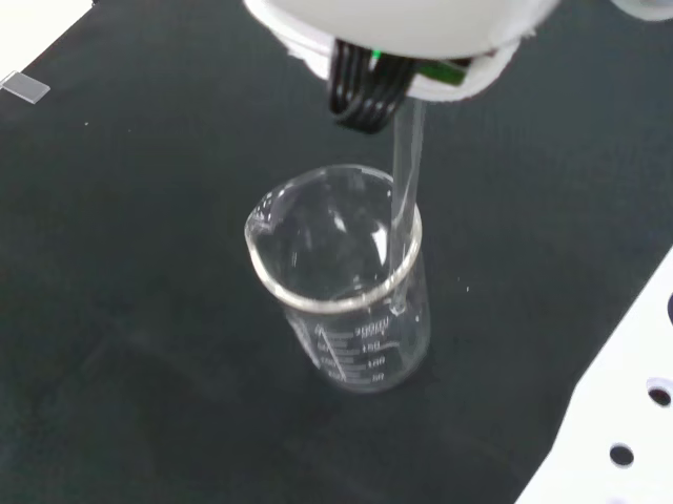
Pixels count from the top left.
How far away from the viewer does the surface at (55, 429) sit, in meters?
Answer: About 0.334 m.
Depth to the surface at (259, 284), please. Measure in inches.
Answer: About 14.2 in.
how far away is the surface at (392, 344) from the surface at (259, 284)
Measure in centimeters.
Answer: About 11.1 cm.
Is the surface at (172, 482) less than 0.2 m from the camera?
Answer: No.
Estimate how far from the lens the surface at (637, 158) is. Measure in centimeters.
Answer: About 36.4 cm.
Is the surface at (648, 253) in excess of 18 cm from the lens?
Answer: Yes.
